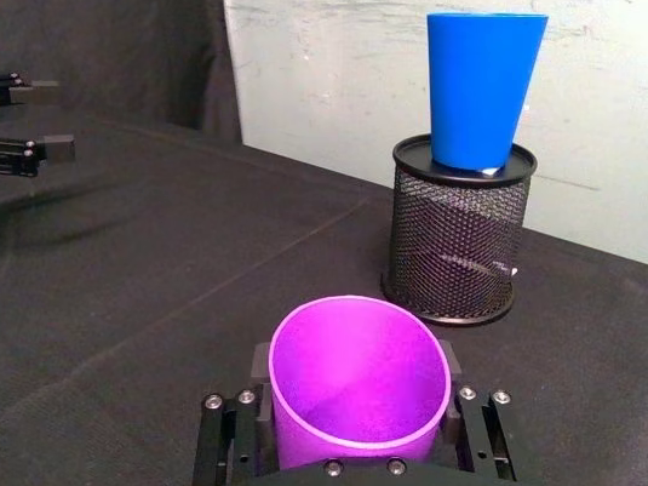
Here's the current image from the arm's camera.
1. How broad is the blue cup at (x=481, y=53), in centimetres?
5.0 centimetres
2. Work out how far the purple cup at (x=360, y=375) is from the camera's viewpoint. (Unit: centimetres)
16.6 centimetres
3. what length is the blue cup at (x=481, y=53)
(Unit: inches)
3.3 inches
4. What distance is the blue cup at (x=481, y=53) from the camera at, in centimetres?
24.0 centimetres
